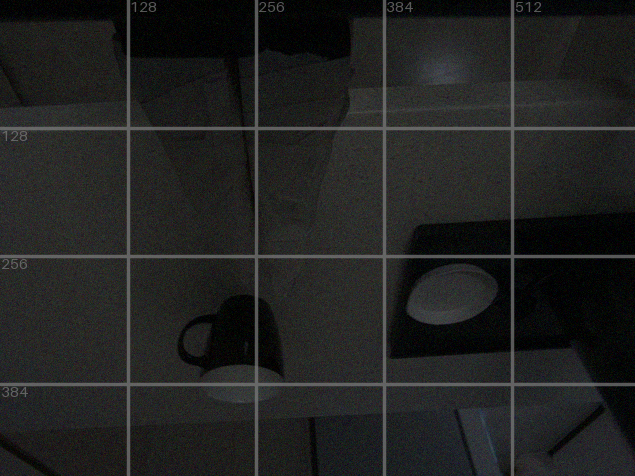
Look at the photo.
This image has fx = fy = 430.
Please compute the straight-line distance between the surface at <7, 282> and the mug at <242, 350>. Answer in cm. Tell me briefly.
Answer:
Around 27.0 centimeters.
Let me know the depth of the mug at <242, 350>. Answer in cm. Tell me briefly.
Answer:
42.3 centimeters.
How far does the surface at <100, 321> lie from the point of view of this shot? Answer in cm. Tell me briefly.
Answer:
49.6 centimeters from the camera.
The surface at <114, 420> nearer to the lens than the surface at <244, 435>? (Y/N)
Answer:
Y.
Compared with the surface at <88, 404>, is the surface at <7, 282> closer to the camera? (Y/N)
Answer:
Y.
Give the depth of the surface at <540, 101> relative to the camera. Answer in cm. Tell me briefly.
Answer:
The depth is 33.9 centimeters.
